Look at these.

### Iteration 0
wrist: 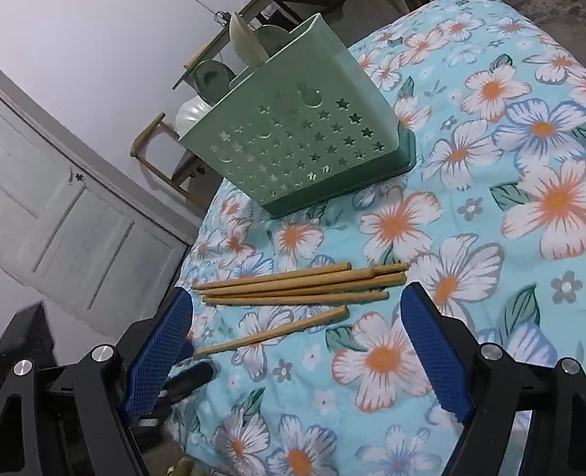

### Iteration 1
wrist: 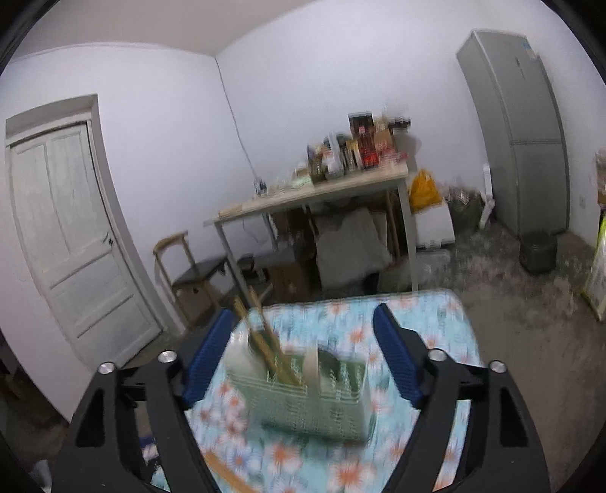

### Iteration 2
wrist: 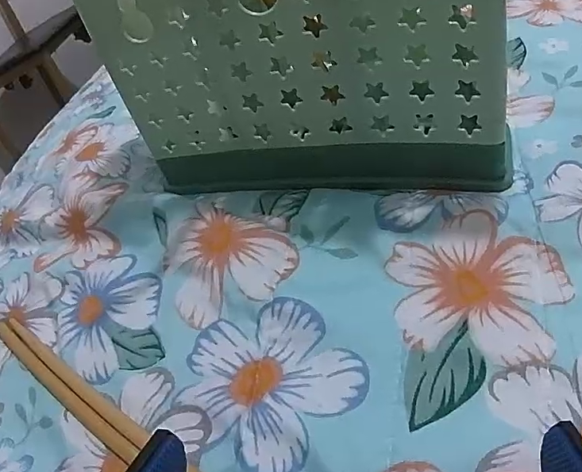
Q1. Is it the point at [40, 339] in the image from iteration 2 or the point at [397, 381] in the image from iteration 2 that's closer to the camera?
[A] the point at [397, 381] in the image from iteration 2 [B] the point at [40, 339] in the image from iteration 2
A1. [A]

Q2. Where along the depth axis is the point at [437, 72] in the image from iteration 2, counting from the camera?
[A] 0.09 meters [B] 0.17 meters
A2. [B]

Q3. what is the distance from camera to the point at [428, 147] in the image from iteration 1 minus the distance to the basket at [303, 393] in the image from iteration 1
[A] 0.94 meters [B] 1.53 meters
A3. [B]

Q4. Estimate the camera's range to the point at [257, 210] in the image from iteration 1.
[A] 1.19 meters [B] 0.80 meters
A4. [A]

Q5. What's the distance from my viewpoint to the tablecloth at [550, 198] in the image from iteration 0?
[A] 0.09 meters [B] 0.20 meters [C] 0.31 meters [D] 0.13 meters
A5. [D]

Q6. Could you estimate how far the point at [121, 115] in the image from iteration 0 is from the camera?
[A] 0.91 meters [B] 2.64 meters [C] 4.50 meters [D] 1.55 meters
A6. [D]

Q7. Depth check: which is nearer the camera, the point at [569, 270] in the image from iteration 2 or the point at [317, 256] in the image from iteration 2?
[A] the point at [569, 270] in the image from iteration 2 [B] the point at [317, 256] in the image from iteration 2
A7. [A]

